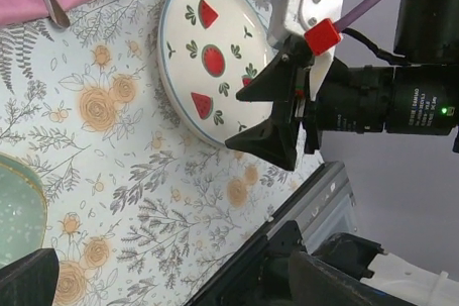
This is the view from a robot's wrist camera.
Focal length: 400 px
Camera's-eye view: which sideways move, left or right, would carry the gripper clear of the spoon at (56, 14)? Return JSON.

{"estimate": "right"}

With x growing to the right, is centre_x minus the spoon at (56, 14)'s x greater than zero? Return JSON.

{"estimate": "yes"}

